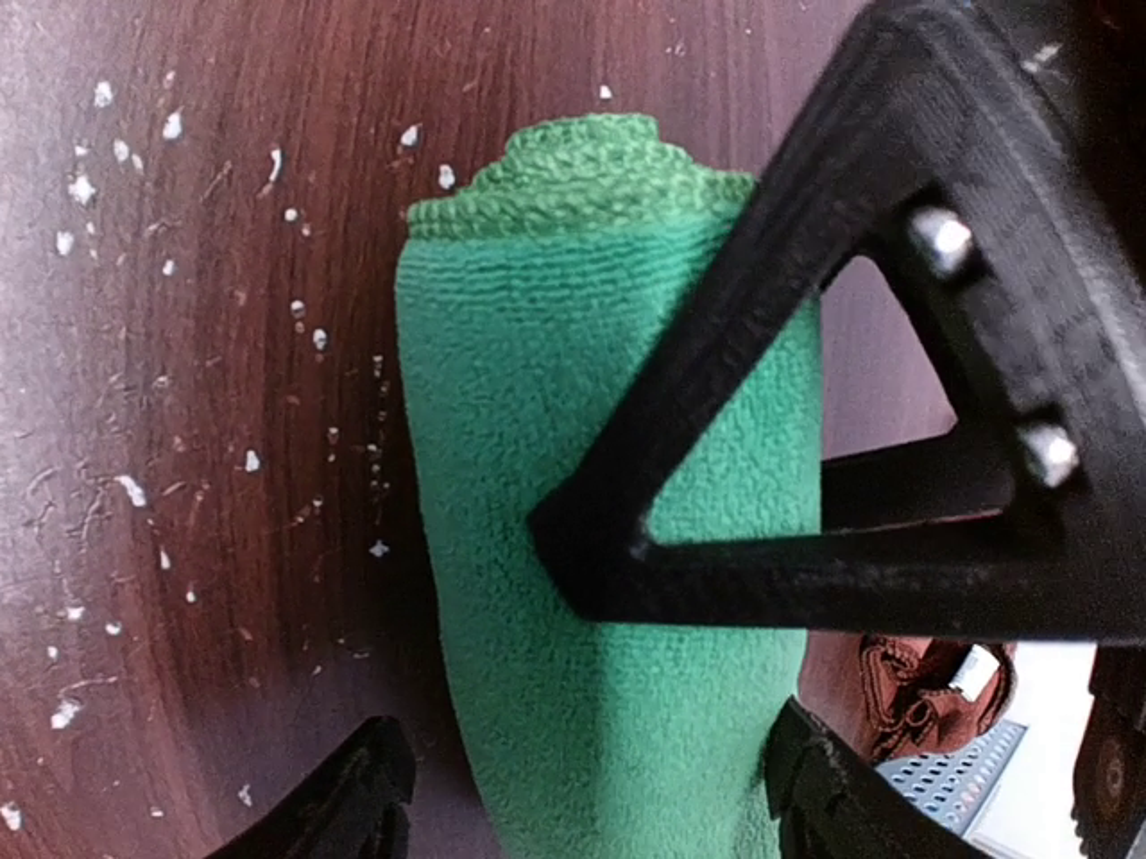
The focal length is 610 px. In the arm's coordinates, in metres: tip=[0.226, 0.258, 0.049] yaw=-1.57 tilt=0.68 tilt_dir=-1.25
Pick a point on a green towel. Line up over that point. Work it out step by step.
Green towel: at (615, 738)
Going straight down, the gripper lands at: (591, 751)
Gap right in the picture ≈ -0.004 m
Gap up in the picture ≈ 0.012 m
Picture right, in the arm's axes = (cos(yaw), sin(yaw)) = (cos(-1.57), sin(-1.57)) = (0.001, -1.000)
Picture up, in the arm's axes = (-sin(yaw), cos(yaw)) = (1.000, 0.001)
Move = gap right · picture right + gap up · picture up = -0.004 · (0.001, -1.000) + 0.012 · (1.000, 0.001) = (0.012, 0.004) m
New position = tip + move = (0.226, 0.258) + (0.012, 0.004) = (0.238, 0.262) m
Distance to move = √(0.012² + 0.004²) = 0.013 m
Lined up already (within 0.02 m)? 0.013 < 0.02, so yes
